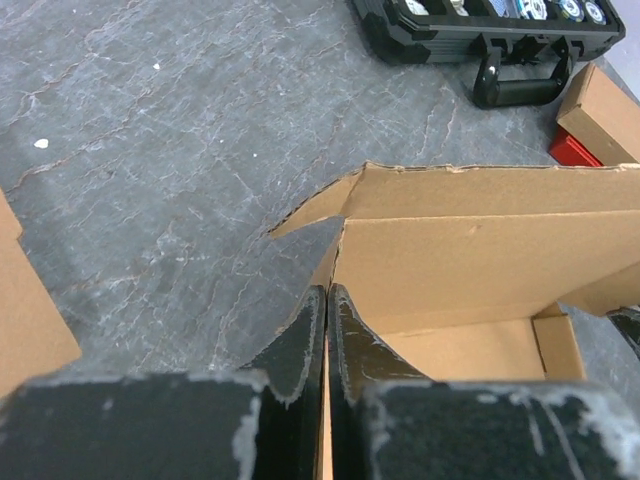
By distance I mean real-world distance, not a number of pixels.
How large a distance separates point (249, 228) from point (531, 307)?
0.205m

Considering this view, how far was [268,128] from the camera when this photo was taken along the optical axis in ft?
1.107

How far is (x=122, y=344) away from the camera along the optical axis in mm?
254

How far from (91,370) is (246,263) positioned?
0.110m

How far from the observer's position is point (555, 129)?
0.469 metres

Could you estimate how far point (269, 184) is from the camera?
0.322 meters

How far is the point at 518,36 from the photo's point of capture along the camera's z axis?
407 millimetres

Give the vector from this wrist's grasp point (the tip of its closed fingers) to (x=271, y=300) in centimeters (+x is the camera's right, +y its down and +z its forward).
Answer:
(-3.5, 2.2, 14.4)

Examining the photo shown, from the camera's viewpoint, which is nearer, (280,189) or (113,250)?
(113,250)

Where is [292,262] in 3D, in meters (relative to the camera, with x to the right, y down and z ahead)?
(-0.019, 0.016, 0.308)

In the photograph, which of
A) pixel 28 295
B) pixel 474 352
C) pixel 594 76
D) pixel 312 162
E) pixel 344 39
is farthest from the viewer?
pixel 594 76

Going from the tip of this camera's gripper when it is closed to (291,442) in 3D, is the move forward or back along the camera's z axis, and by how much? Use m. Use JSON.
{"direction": "back", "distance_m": 0.098}

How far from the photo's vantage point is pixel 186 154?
1.007ft

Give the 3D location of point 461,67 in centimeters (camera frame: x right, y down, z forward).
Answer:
(14.8, -18.0, 44.5)

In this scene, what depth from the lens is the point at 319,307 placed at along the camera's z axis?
0.120 metres

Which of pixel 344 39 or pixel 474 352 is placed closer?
pixel 474 352

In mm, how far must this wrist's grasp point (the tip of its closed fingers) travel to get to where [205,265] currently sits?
157

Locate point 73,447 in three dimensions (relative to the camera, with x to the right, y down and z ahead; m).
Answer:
(-0.017, 0.015, 0.031)

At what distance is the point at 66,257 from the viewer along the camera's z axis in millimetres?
259

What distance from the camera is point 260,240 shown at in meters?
0.305

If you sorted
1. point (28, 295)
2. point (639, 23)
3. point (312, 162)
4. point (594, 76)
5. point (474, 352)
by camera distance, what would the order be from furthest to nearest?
point (639, 23) → point (594, 76) → point (312, 162) → point (474, 352) → point (28, 295)

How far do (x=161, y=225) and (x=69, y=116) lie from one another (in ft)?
0.309

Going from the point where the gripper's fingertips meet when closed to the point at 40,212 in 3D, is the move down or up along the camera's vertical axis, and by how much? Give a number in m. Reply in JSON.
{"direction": "up", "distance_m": 0.035}

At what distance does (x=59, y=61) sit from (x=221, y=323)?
20.9 centimetres

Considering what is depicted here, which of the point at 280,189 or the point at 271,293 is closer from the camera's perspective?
the point at 271,293

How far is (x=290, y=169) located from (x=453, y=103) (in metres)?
0.197

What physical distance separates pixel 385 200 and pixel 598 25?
0.491 metres
